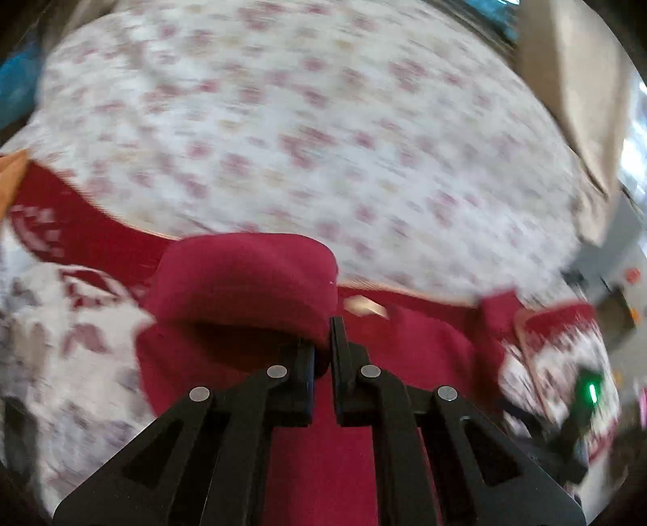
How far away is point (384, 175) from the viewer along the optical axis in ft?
1.148

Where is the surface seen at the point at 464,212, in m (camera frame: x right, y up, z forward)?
(0.271, 0.100, 0.406)

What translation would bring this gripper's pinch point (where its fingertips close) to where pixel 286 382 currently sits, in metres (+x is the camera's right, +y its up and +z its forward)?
(-0.010, -0.003, -0.057)

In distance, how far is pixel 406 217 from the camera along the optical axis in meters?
0.376

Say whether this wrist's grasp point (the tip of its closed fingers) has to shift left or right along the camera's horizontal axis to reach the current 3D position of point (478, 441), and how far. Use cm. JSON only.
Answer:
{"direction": "right", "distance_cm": 4.4}

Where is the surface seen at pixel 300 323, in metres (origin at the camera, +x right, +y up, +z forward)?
(-0.009, -0.025, 0.107)

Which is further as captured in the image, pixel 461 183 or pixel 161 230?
pixel 461 183

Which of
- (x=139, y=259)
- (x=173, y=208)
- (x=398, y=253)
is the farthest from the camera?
(x=398, y=253)

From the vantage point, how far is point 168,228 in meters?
0.317

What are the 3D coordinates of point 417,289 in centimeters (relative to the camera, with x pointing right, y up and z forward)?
(17.8, -4.3, 43.0)

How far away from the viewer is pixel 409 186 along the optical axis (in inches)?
14.31

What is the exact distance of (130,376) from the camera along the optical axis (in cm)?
15.5

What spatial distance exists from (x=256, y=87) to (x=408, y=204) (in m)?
0.297

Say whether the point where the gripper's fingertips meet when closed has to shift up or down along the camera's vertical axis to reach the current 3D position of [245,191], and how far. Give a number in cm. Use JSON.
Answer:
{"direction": "up", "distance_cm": 13.6}

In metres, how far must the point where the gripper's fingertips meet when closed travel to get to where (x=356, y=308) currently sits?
0.199

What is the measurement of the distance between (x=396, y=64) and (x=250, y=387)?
0.443m

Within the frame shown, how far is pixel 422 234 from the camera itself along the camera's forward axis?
1.280 ft

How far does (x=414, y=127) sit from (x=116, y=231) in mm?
479

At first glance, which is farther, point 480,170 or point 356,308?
point 480,170

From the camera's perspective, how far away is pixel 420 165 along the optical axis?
36.0 cm

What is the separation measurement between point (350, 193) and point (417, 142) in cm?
14.9

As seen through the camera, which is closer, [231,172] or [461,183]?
[231,172]

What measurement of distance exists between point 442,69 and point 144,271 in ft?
1.851

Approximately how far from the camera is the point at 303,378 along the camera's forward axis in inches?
3.02

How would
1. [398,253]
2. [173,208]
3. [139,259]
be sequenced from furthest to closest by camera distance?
[398,253]
[173,208]
[139,259]

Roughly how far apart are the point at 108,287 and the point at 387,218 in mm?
404

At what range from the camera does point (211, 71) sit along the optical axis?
26.4 centimetres
